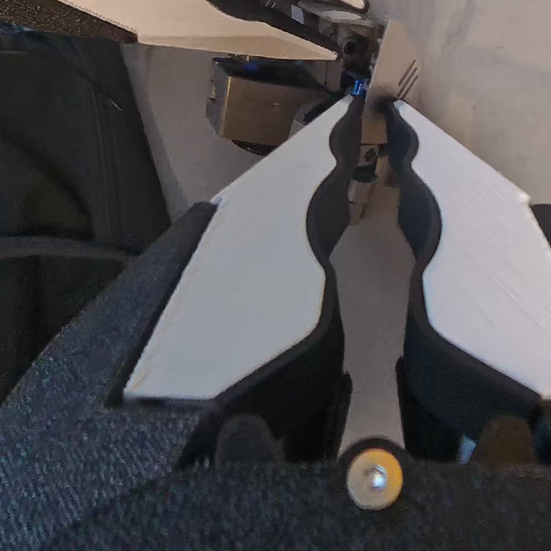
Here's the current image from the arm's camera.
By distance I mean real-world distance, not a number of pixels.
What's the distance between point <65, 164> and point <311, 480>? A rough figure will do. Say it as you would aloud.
Thirty-three centimetres
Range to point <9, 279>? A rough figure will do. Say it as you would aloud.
Thirty-three centimetres
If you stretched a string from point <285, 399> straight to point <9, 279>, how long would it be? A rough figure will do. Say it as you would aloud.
Twenty-nine centimetres
